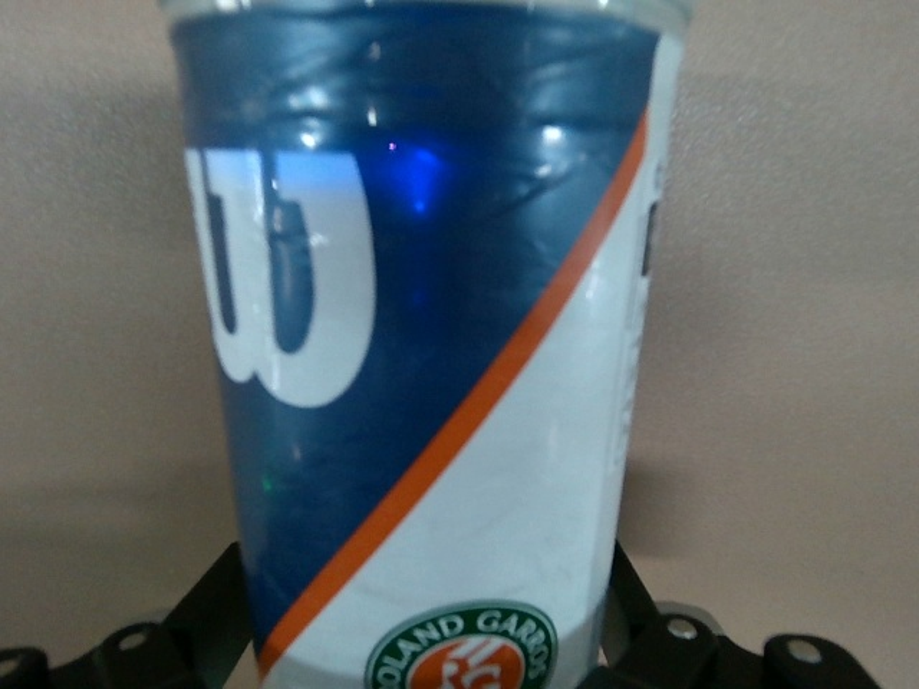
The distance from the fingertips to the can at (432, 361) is 10 centimeters.
